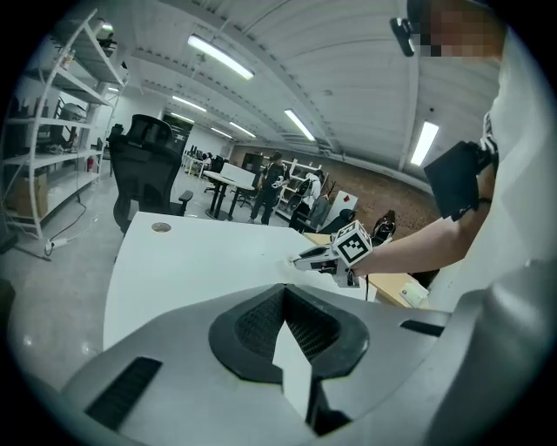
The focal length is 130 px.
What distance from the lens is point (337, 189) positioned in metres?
3.800

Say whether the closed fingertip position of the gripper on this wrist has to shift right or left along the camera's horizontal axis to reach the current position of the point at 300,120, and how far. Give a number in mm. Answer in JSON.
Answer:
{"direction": "right", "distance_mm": 397}

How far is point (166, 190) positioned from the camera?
65.1 centimetres

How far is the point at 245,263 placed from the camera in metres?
0.351

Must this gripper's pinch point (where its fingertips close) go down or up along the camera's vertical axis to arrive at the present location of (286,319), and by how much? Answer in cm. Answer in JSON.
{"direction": "down", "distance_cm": 3.4}

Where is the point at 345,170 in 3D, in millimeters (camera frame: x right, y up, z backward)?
(1936, 1562, -3701)

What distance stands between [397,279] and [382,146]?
3156mm

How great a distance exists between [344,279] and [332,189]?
375.4cm

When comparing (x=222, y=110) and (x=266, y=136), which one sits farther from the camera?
(x=266, y=136)

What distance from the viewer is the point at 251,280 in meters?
0.297

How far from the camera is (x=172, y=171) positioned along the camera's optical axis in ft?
1.951

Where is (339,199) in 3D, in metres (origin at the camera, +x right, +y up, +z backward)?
(1.476, 0.537, -3.201)

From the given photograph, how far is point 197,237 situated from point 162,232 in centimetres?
10.4

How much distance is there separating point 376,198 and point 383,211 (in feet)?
1.331

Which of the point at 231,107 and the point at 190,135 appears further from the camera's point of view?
the point at 190,135

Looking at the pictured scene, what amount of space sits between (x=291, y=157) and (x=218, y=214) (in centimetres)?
373.6

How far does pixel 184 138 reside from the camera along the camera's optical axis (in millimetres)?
4282

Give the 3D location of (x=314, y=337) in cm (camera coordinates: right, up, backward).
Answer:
(2.2, -7.9, -7.0)

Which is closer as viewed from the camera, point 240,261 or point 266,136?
point 240,261

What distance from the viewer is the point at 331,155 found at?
148.00 inches

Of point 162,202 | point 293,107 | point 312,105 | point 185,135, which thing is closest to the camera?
point 162,202

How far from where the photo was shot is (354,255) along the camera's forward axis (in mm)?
261

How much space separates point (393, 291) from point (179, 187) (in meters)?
4.338

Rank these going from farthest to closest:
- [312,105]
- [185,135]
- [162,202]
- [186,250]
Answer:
[185,135] > [312,105] > [162,202] > [186,250]

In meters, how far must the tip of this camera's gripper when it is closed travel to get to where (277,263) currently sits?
0.318

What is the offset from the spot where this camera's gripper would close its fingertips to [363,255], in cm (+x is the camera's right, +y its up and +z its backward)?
(16.8, -2.2, -14.6)

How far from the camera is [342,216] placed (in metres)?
1.624
